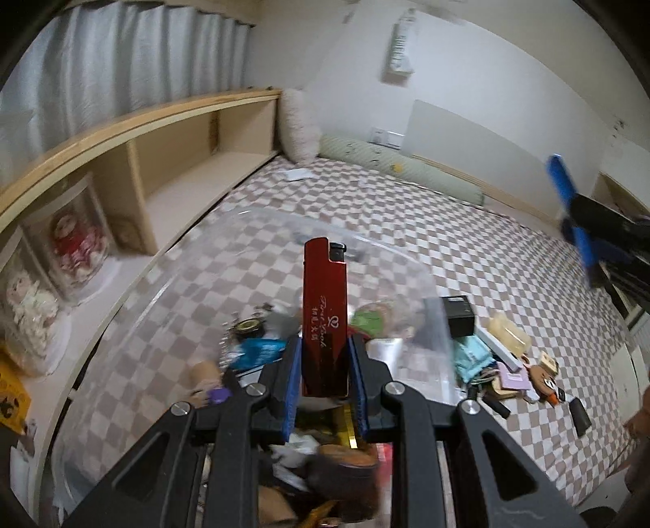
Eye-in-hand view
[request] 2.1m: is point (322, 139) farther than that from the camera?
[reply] no
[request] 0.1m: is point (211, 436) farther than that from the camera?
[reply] no
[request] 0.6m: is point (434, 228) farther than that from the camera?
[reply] yes
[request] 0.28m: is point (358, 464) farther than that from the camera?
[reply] no
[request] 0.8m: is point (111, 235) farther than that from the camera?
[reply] no
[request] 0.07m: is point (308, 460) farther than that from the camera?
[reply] yes
